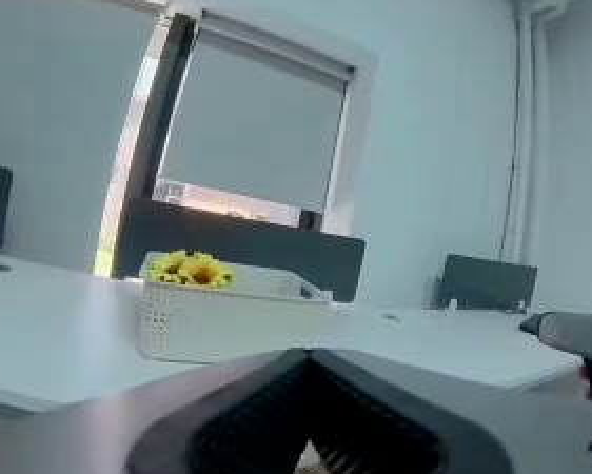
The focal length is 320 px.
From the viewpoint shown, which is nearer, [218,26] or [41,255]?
[41,255]

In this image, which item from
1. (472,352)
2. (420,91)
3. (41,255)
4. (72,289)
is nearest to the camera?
(72,289)

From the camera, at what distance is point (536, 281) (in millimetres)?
1621

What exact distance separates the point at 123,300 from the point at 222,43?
1004 millimetres

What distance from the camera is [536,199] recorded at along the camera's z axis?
1.56 metres

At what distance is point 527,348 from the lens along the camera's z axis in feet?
2.91

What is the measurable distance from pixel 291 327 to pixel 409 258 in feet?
2.94

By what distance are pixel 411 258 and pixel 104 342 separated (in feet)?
3.88

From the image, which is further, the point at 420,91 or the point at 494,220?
the point at 494,220

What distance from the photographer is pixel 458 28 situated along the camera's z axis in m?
1.33

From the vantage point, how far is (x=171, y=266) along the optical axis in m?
0.60

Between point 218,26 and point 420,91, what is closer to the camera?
point 218,26

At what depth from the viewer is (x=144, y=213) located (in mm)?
850

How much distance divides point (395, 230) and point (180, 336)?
3.263ft

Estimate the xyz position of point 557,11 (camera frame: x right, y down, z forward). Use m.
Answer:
(1.756, -1.451, 1.432)

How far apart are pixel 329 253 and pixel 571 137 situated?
1685 millimetres

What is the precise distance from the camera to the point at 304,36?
1124mm

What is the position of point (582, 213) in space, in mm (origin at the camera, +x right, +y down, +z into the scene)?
(1587, -85, 1410)

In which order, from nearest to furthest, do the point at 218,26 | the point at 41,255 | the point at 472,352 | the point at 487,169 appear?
the point at 472,352 < the point at 41,255 < the point at 218,26 < the point at 487,169

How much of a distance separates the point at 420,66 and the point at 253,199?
0.96 metres

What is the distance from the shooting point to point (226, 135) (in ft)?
3.83

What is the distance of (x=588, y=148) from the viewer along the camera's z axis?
4.524 ft

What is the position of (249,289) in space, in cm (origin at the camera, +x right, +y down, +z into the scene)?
(-11.5, 13.2, 79.3)
